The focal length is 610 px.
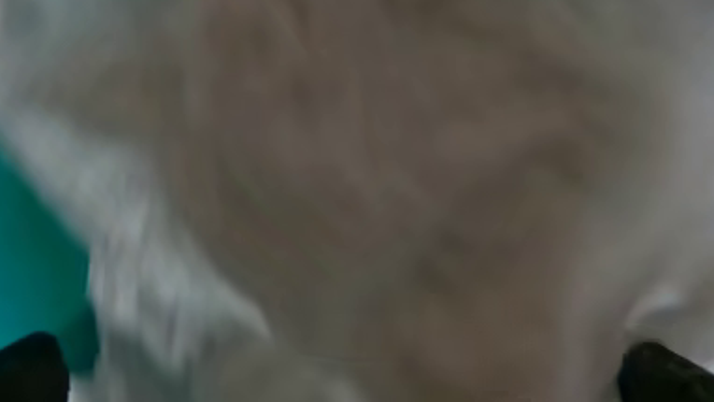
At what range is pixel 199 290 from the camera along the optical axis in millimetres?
115

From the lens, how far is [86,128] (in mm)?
106

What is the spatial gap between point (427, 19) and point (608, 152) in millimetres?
35

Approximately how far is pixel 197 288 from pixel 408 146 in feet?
0.16

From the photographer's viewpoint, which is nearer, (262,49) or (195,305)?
(262,49)

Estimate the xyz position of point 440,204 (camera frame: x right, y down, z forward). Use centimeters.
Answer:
(1.4, 0.0, 10.3)

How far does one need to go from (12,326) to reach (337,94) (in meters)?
0.09

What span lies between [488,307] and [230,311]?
0.05 metres

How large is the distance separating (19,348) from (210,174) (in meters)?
0.04

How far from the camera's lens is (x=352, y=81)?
0.10m

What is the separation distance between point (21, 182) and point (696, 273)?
0.392 feet

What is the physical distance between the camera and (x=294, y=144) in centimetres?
10.2

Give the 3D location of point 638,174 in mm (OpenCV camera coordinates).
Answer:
(44, -4, 95)

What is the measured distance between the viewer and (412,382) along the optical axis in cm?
11.4

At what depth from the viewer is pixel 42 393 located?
9.0cm

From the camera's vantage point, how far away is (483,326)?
0.11 meters

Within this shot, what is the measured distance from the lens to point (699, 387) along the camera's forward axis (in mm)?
79

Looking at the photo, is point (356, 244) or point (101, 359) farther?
point (101, 359)

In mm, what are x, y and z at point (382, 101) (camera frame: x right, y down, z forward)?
(4, -16, 98)

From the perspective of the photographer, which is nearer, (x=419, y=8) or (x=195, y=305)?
(x=419, y=8)

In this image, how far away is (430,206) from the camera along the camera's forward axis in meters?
0.10
